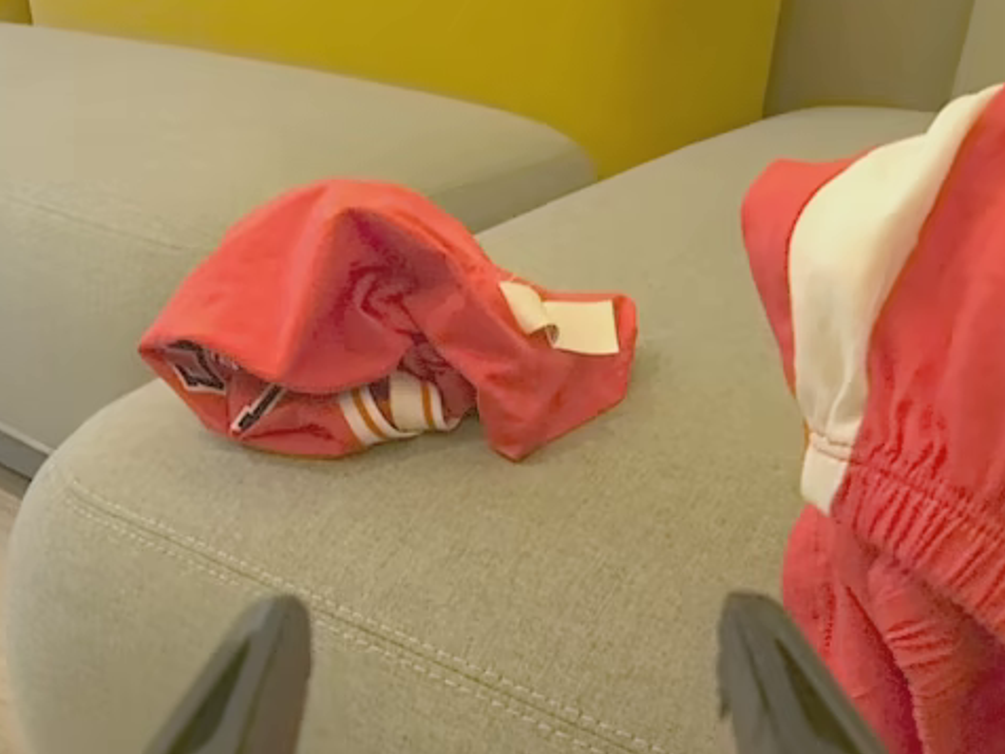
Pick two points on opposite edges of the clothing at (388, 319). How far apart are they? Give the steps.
Actual size ≈ 10.5 cm
Edges: (388, 184), (388, 440)
Size in pixels = 440 - 184 = 256 px
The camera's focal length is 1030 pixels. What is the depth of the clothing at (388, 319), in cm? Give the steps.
Distance from the camera = focal length × actual size / size in pixels = 1030 × 10.5 / 256 = 42.2 cm
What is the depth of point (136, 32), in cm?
150.8
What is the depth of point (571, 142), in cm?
110.7
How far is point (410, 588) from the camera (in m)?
0.398
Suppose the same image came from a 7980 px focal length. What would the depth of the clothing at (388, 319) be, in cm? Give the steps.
Distance from the camera = focal length × actual size / size in pixels = 7980 × 10.5 / 256 = 327.3 cm
